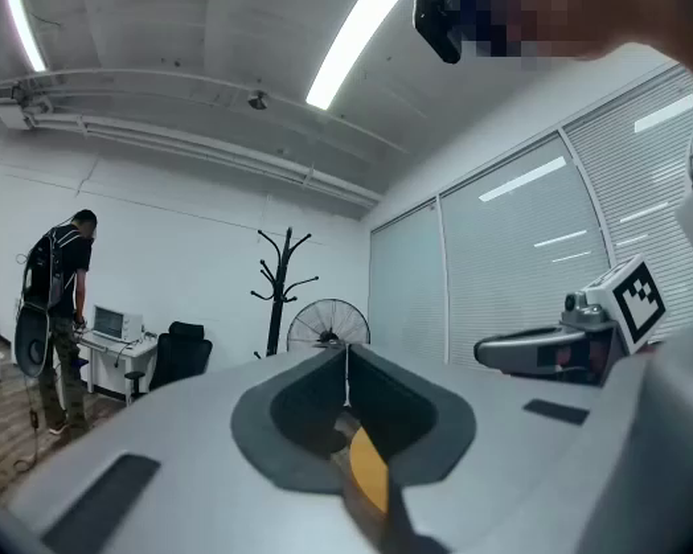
sensor-to-surface at column 462, row 205 distance ... 141 cm.
which nearer the surface at column 407, row 344 vs the surface at column 409, row 142 ... The surface at column 407, row 344.
the surface at column 192, row 228 camera depth ... 183 cm.
